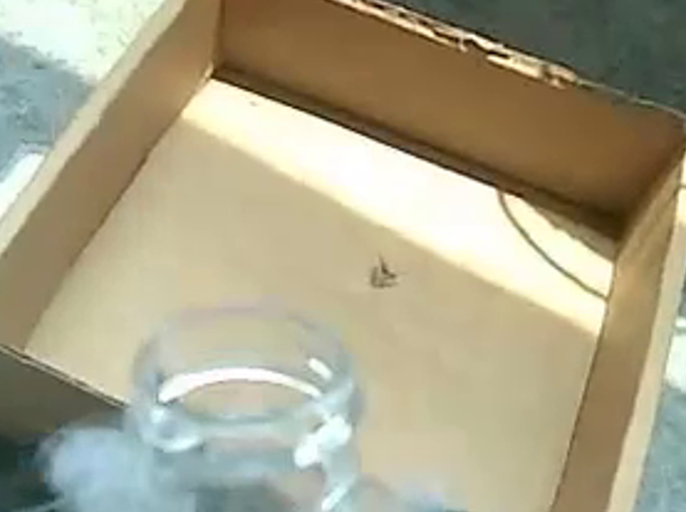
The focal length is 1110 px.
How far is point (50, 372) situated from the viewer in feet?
0.758

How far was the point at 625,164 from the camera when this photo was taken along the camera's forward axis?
333mm

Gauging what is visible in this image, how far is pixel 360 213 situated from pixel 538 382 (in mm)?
72

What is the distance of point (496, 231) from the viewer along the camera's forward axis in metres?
0.336

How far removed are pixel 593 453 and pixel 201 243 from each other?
12.0 cm

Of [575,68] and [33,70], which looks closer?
[33,70]

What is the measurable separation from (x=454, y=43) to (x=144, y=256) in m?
0.109

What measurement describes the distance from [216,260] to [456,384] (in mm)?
74

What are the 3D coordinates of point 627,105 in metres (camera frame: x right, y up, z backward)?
(0.080, 0.042, -0.321)

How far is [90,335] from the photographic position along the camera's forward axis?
285 mm

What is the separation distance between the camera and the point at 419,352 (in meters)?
0.303

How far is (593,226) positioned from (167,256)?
0.426 ft

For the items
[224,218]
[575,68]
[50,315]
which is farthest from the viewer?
[575,68]

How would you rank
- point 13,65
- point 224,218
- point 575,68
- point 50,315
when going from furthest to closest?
point 575,68, point 13,65, point 224,218, point 50,315

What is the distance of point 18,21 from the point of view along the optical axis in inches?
14.02

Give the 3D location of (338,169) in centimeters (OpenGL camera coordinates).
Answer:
(-0.2, 2.6, -34.0)

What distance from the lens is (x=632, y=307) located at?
296 millimetres

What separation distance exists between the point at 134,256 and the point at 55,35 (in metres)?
0.093

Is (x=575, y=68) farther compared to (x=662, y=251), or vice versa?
(x=575, y=68)

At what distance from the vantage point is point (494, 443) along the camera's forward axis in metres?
0.288

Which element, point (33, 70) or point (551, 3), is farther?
point (551, 3)

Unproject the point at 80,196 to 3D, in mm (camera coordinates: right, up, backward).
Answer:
(-67, 15, -285)

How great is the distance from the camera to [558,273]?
330mm
